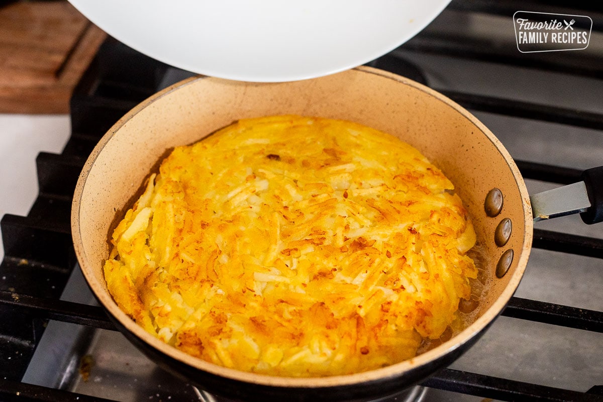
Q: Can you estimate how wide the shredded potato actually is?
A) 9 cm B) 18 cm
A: B
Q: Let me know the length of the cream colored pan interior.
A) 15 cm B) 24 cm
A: B
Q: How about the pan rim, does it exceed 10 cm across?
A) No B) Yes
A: B
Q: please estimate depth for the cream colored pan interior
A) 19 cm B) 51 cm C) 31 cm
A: B
